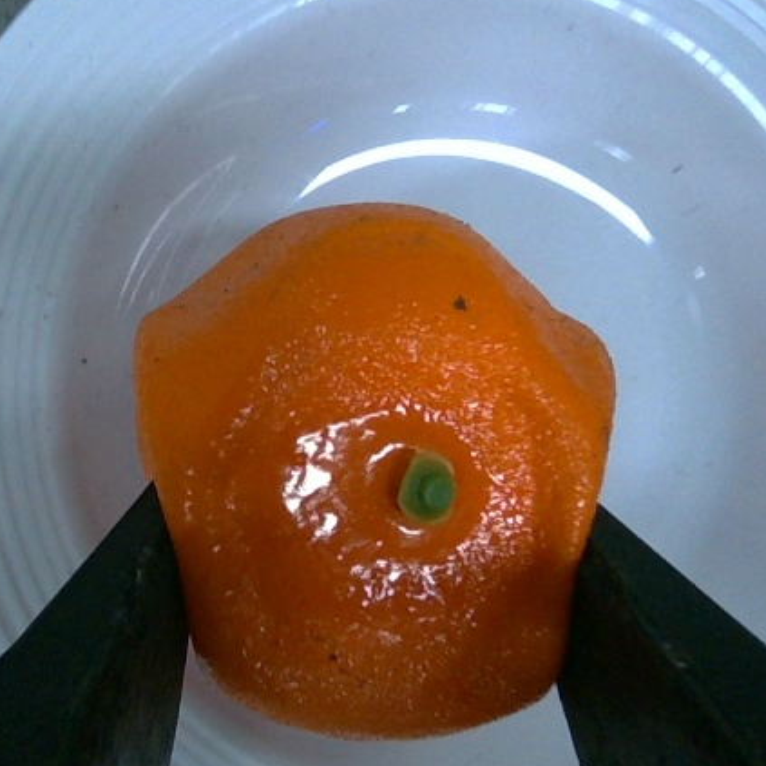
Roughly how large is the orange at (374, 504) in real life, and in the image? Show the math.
Actual size ~ 6.5 cm
Opposite edges: (374, 205), (374, 736)
Apparent size = 736 - 205 = 531 px
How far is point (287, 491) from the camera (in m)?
0.080
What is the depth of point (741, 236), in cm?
15.4
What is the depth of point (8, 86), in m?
0.134
